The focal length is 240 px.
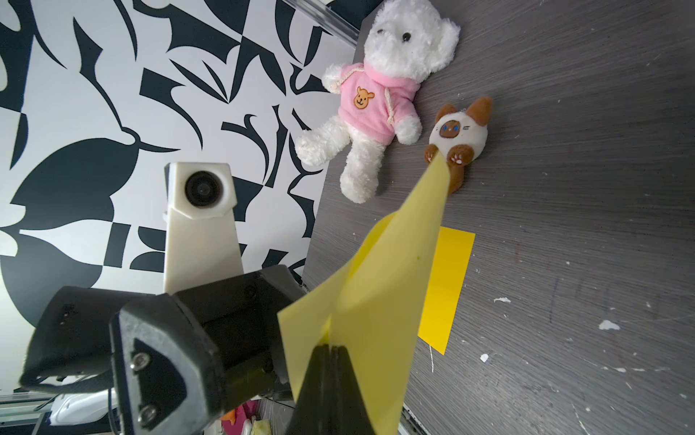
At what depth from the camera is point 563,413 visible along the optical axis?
20.1cm

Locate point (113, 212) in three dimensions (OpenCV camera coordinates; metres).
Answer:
(-0.503, -0.016, 0.552)

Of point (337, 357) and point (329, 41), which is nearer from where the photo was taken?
point (337, 357)

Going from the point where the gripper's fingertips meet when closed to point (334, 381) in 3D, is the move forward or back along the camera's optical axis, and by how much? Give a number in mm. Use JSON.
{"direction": "back", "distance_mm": 20}

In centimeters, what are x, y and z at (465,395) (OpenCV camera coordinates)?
(14.6, 18.2, 26.9)

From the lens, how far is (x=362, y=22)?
0.681m

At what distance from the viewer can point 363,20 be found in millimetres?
671

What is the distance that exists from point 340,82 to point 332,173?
0.840 ft

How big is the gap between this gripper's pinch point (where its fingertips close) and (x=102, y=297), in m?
0.199

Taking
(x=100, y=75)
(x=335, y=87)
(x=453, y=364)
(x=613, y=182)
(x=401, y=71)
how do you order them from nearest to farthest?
1. (x=613, y=182)
2. (x=453, y=364)
3. (x=401, y=71)
4. (x=335, y=87)
5. (x=100, y=75)

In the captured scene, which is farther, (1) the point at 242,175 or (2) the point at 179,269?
(1) the point at 242,175

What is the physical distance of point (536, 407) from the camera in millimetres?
216

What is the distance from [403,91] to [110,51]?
617 millimetres

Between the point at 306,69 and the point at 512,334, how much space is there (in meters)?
0.737

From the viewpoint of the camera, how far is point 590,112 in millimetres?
222

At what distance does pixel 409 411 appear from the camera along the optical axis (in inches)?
12.83

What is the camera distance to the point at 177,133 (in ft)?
1.932

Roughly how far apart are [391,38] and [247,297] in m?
0.382

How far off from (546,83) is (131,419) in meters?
0.412

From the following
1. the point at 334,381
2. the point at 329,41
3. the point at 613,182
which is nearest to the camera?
the point at 334,381

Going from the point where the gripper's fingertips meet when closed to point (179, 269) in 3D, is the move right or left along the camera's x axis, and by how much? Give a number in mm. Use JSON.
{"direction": "left", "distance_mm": 98}

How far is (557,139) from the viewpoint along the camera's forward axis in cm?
24.0

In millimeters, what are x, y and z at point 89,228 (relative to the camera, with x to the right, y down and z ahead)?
(-544, 19, 537)

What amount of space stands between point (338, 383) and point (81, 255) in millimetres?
728

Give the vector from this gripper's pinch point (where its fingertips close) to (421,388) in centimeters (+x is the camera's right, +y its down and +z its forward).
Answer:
(11.3, 15.5, 22.2)

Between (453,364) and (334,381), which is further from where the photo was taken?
(453,364)

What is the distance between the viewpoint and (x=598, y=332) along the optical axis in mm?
193
